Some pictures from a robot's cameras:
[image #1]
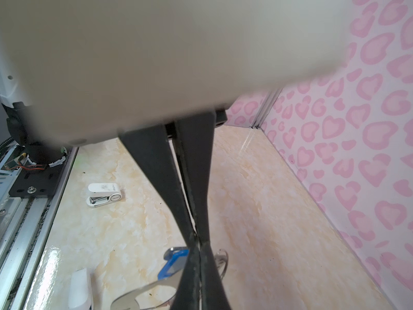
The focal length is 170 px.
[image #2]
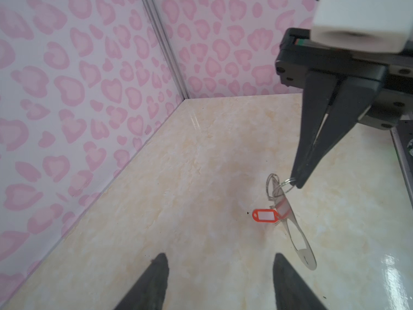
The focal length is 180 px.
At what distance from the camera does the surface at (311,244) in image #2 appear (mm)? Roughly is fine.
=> Somewhere near 297 mm.
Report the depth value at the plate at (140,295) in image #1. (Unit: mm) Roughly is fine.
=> I'd say 281 mm.
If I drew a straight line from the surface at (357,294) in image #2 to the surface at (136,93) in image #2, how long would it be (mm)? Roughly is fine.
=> Approximately 752 mm.
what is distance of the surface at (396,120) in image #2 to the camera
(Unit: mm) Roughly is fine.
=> It's about 134 mm away.
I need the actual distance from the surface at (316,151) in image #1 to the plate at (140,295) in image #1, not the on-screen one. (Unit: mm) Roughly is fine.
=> Roughly 649 mm in a straight line.
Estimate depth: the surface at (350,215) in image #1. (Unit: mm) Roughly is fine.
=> Estimated at 529 mm.
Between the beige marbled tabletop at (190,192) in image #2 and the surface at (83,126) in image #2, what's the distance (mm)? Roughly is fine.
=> roughly 360 mm
